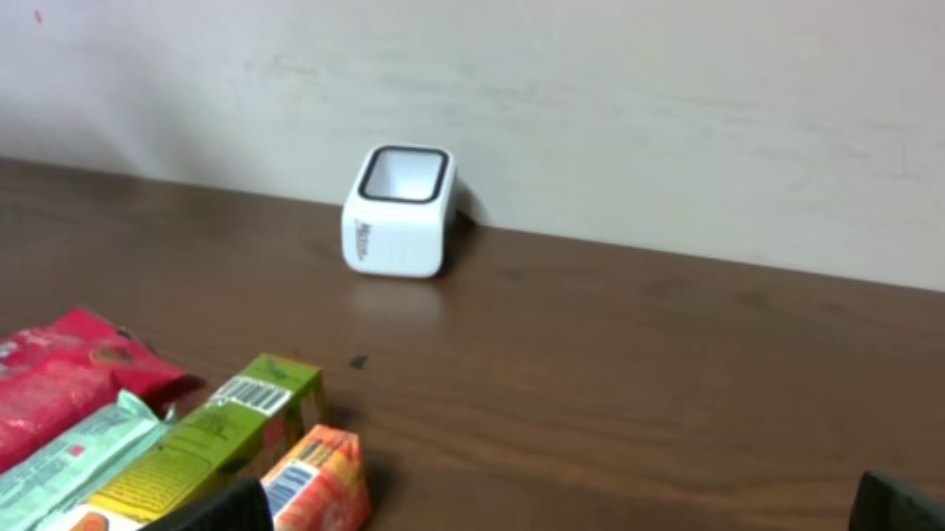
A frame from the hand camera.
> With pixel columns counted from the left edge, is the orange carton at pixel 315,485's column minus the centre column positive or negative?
negative
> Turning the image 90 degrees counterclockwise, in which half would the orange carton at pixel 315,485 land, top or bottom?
bottom
